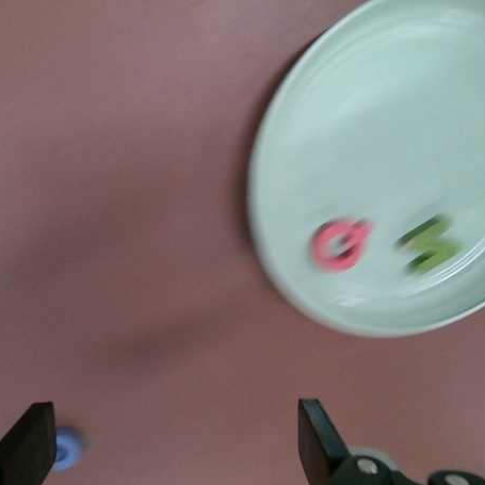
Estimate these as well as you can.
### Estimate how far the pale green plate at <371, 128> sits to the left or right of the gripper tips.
11.0cm to the right

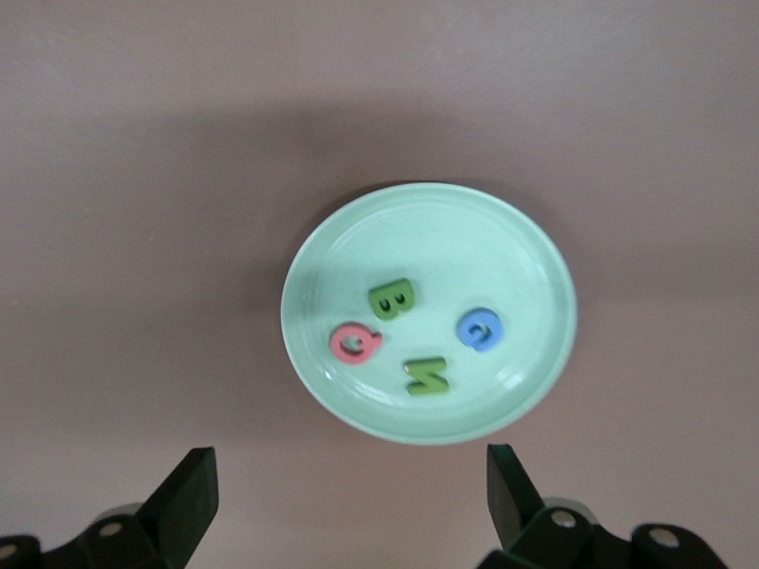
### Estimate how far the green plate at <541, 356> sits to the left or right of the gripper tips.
12.5cm to the right

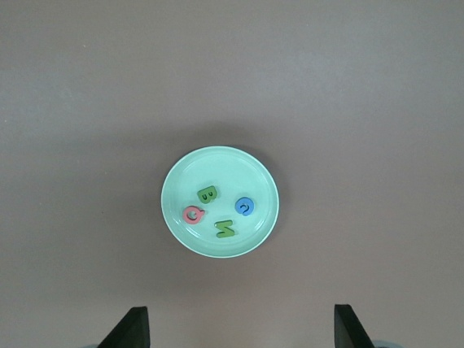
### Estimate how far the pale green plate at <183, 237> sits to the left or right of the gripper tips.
12.4cm to the left

